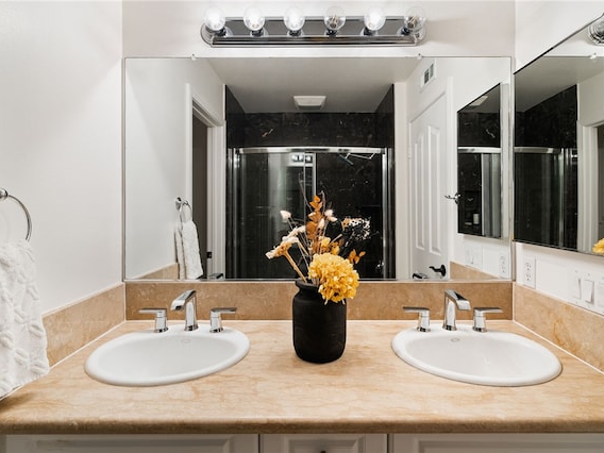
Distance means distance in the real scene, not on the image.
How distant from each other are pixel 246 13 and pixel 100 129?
2.34ft

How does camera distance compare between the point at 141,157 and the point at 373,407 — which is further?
the point at 141,157

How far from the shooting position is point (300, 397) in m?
0.86

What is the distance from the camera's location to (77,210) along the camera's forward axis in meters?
1.14

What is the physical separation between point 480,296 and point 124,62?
5.66 feet

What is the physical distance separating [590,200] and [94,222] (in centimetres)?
155

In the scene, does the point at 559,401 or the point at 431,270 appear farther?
the point at 431,270

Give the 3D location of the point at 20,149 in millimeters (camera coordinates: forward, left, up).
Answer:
(903, 716, 196)

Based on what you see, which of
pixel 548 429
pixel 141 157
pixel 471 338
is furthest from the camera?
pixel 141 157

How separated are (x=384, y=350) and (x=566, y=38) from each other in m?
1.11

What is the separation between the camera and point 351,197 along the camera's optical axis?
1.43 meters

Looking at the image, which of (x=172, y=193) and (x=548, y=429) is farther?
(x=172, y=193)

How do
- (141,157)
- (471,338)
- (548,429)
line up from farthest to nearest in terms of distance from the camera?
(141,157) → (471,338) → (548,429)

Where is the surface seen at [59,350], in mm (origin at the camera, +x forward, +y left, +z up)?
(1056, 724, -369)

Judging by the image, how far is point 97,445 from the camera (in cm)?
83

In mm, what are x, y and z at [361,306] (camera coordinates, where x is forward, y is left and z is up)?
(1418, -237, -322)

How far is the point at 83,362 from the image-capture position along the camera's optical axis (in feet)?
3.48

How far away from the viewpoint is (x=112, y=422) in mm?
773

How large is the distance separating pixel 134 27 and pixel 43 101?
2.15ft

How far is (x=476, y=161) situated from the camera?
4.67 feet

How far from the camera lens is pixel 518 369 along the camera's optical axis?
113 centimetres

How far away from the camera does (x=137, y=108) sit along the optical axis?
1.46m

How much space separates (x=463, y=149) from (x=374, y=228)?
477 mm
